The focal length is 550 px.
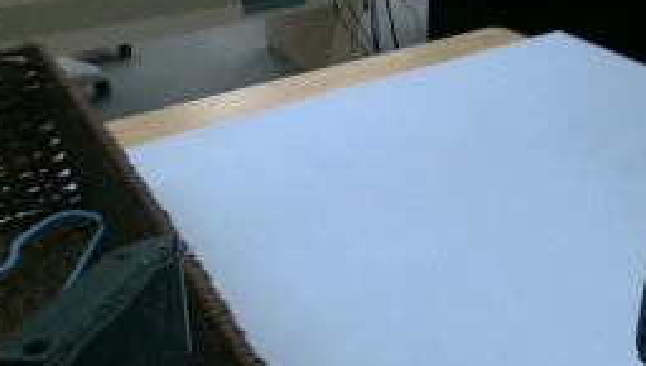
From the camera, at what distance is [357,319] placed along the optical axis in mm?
315

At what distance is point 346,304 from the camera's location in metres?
0.325

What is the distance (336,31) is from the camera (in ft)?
5.921

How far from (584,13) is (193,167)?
0.937 meters

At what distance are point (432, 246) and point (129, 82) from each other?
5.822 feet

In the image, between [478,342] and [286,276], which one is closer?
[478,342]

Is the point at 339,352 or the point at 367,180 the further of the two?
the point at 367,180

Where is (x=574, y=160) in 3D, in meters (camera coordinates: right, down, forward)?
(0.216, -0.020, 0.461)

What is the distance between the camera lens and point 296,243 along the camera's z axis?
37.1 cm

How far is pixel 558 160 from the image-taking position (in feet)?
1.513

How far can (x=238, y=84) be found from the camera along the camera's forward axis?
192.1 centimetres

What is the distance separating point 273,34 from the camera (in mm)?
2160

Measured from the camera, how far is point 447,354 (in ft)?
0.962

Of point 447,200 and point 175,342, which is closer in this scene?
point 175,342

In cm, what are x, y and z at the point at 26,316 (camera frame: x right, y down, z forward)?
(-16.6, 7.5, 31.1)

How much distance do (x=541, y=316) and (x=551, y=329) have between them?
1.0 centimetres

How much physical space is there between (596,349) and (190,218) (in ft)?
0.912

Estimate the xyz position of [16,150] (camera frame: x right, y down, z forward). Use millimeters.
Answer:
(-194, -20, 361)

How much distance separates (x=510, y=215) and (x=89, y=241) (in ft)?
0.959

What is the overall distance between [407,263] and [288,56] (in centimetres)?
185.1

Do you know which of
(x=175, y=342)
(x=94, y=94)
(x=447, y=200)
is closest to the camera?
(x=175, y=342)

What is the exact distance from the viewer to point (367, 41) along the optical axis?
186.2cm

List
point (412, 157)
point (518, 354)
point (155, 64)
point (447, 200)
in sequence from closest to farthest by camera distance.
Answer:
1. point (518, 354)
2. point (447, 200)
3. point (412, 157)
4. point (155, 64)
